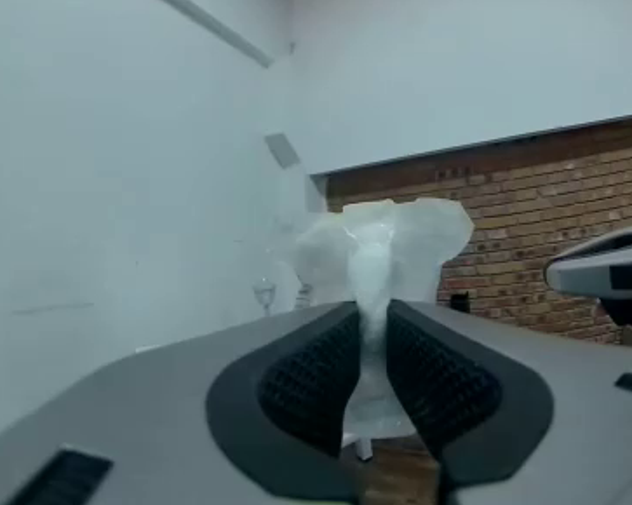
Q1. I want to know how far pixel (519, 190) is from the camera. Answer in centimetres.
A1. 118.7 cm

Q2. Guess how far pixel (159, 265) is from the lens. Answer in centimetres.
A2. 108.7 cm

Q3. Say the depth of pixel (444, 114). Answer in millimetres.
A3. 1200 mm

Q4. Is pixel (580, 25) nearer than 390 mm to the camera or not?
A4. no

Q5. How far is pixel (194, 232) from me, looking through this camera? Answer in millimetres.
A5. 1221 mm

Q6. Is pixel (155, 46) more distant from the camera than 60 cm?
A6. yes

